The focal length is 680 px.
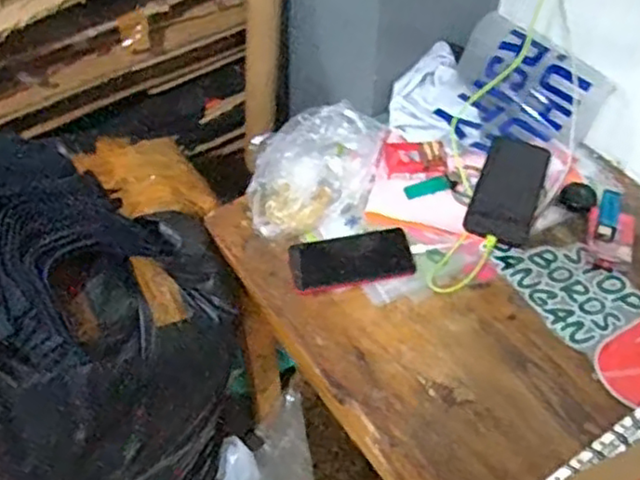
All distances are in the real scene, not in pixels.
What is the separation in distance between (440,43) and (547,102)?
0.186m

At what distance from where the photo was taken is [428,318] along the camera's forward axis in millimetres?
814

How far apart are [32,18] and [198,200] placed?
15.12 inches

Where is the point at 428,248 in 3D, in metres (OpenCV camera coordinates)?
(0.140, 0.011, 0.883)

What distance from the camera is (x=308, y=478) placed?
46.95 inches

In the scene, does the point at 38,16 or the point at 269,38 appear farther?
the point at 269,38

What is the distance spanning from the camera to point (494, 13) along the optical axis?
3.304 ft

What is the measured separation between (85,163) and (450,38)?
0.571 metres

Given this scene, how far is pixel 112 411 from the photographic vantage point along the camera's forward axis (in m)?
0.857

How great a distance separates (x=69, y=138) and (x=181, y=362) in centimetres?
57.5

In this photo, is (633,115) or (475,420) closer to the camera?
(475,420)

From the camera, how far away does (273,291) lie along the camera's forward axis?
829 mm

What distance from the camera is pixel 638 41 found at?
0.907 m

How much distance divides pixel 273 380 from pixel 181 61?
0.642m

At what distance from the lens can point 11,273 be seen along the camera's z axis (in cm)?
76.5

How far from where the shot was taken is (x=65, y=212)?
0.822 meters

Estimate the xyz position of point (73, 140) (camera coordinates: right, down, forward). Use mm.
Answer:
(-460, -185, 1267)

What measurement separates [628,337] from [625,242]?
0.436 feet

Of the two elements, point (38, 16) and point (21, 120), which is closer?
point (38, 16)

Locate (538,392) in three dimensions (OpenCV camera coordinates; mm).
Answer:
(242, 169, 760)

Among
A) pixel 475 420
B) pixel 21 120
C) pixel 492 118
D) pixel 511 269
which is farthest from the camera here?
pixel 21 120

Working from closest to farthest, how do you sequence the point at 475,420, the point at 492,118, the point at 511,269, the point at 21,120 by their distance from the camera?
1. the point at 475,420
2. the point at 511,269
3. the point at 492,118
4. the point at 21,120

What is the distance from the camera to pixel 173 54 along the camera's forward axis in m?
1.277
